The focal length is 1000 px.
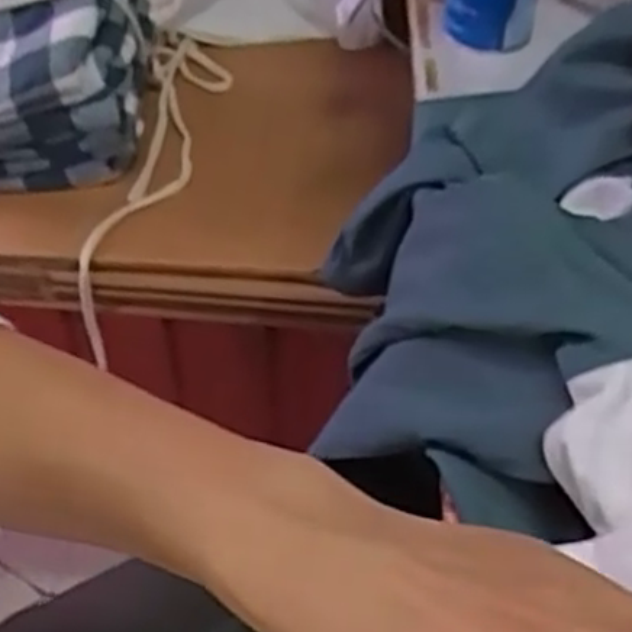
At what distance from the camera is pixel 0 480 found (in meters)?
0.324

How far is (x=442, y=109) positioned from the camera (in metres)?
0.680

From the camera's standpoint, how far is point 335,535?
28.3 cm

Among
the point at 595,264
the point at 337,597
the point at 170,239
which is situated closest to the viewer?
the point at 337,597

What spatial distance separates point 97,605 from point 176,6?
65.1cm

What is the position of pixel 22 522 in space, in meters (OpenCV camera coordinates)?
(-0.103, 0.072, 0.345)

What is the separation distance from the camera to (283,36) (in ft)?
3.517

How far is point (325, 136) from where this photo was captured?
0.976 meters

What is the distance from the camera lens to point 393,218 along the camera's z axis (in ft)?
2.119

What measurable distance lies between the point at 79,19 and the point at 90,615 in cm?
53.0

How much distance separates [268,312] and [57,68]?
0.857 ft

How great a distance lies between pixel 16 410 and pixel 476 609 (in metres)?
0.162

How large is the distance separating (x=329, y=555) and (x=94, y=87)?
0.630 m

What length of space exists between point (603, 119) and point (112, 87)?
16.53 inches

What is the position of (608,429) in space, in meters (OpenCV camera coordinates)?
(0.121, 0.047, 0.416)

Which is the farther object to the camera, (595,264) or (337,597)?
(595,264)

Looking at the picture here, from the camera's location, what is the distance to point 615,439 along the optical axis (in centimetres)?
41.2

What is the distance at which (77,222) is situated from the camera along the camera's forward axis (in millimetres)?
863

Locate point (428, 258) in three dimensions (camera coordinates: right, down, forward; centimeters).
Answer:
(5.9, -3.0, 53.6)

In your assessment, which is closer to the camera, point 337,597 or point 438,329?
point 337,597

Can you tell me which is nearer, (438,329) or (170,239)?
(438,329)

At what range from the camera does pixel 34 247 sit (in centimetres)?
84.4

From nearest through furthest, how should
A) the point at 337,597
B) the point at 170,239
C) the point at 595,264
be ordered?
the point at 337,597 → the point at 595,264 → the point at 170,239
